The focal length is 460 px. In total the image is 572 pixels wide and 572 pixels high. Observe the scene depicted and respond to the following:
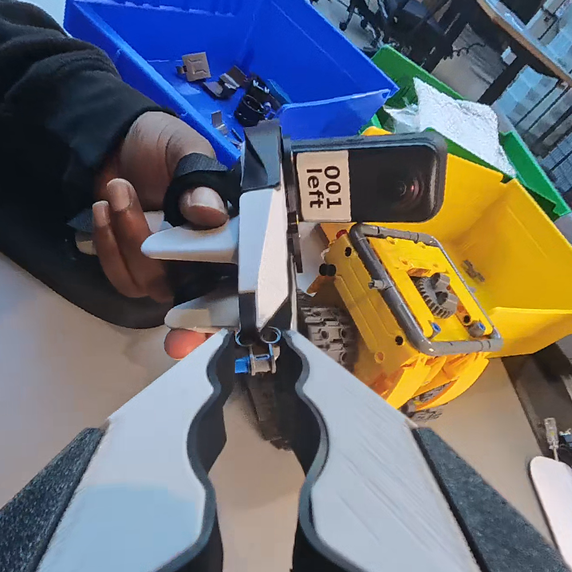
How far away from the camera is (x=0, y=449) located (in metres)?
0.204

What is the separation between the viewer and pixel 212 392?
0.330 feet

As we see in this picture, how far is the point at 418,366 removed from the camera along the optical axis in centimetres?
25.5

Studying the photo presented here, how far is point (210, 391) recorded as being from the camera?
0.101 m

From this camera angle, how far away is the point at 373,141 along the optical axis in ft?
0.879

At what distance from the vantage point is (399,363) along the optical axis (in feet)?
0.825

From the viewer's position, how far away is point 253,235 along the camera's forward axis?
170mm

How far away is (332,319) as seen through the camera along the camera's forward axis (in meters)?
0.280
